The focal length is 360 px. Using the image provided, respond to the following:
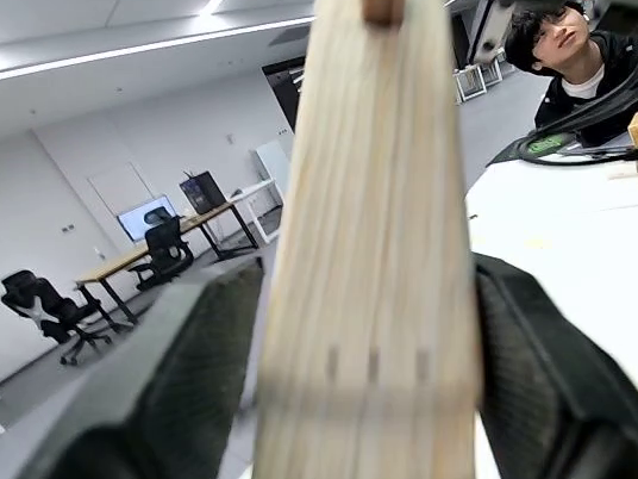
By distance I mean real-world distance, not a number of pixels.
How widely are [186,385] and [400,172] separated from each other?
0.210 ft

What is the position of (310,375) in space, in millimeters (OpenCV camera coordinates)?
(-2, 26, 69)

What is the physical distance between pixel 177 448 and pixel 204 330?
2.0 centimetres

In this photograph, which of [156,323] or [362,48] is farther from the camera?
[362,48]

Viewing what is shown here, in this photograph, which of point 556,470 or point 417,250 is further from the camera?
point 417,250

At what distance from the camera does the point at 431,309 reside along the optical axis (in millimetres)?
71

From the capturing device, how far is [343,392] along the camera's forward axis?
0.222 feet

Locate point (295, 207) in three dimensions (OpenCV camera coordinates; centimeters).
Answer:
(-0.6, -0.8, 8.6)

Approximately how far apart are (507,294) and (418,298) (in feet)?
0.05

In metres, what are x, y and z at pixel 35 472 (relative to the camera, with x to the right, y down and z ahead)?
(-0.037, 0.031, 0.047)

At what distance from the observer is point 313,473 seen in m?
0.06

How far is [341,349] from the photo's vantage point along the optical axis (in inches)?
2.77

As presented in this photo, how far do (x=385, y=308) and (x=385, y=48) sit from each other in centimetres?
7.2

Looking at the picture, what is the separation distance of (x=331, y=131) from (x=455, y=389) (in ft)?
0.21

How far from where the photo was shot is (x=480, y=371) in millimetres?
68

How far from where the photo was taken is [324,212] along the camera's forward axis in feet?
0.28

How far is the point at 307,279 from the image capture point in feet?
0.25

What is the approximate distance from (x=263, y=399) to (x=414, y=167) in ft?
0.20

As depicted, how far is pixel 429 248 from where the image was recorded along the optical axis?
76mm

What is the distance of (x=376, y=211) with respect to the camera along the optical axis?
8.2 centimetres
